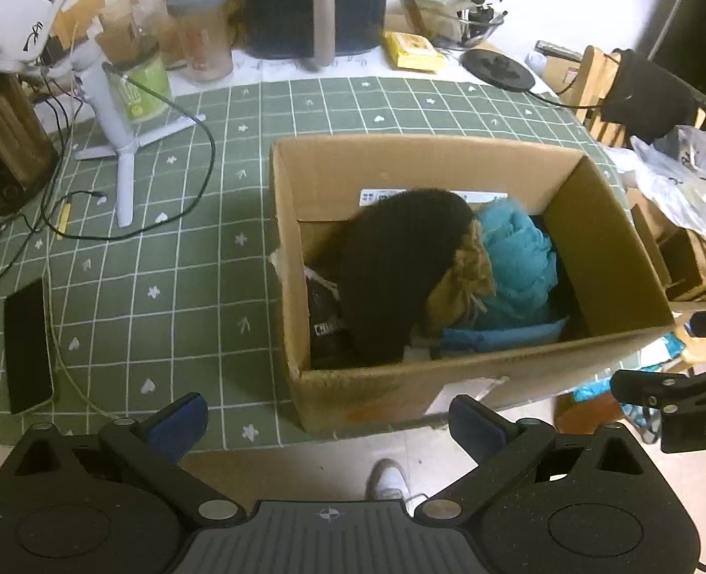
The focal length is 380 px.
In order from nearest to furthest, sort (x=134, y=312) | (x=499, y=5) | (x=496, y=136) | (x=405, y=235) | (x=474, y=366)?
1. (x=474, y=366)
2. (x=405, y=235)
3. (x=134, y=312)
4. (x=496, y=136)
5. (x=499, y=5)

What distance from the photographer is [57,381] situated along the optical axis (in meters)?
0.29

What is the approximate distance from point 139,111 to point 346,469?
954 mm

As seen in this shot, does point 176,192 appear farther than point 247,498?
No

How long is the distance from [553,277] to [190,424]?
0.30 meters

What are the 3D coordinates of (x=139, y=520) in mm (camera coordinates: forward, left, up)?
(48, 36, -40)

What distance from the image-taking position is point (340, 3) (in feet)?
1.59

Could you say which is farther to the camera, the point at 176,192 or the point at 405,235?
the point at 176,192

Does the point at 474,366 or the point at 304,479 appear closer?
the point at 474,366

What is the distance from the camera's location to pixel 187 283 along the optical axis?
1.178 feet

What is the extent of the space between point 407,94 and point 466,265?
38.9 centimetres

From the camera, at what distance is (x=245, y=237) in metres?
0.39

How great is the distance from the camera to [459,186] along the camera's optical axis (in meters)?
0.28

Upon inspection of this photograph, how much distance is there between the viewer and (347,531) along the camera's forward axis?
5.2 centimetres

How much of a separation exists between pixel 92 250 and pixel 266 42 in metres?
0.44

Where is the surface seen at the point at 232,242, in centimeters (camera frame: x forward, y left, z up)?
(38.6, 12.6, 4.8)

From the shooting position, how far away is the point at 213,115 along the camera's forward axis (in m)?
0.49

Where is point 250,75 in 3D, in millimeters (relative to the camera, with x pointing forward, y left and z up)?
(547, 165, 357)

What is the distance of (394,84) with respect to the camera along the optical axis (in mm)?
557

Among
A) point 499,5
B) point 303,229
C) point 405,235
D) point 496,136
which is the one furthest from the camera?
point 499,5

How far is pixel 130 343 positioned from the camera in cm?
32.4

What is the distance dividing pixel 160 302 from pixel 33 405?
186 millimetres

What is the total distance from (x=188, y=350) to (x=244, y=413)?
0.08m
